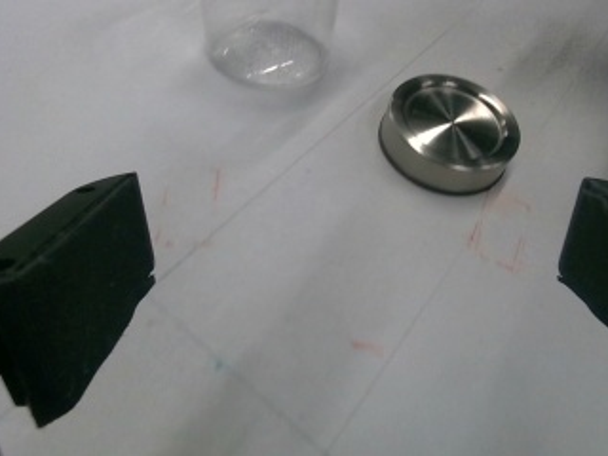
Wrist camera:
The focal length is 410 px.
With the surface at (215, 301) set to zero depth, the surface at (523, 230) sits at 1.3 inches.
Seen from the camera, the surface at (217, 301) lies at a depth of 6.7 inches.
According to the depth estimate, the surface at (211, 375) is 6.1 inches from the camera.
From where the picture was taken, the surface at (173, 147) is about 8.3 inches away.
